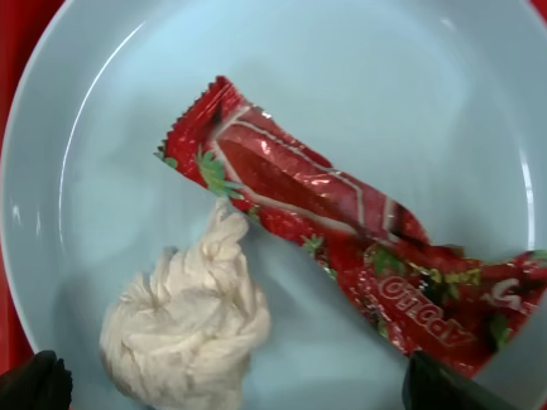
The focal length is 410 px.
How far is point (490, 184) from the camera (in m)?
0.14
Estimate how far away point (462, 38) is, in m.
0.13
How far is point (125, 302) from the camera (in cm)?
12.0
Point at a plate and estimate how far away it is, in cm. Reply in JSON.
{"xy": [85, 153], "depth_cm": 12.0}
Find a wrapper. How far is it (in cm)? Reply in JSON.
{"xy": [337, 215], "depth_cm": 11.5}
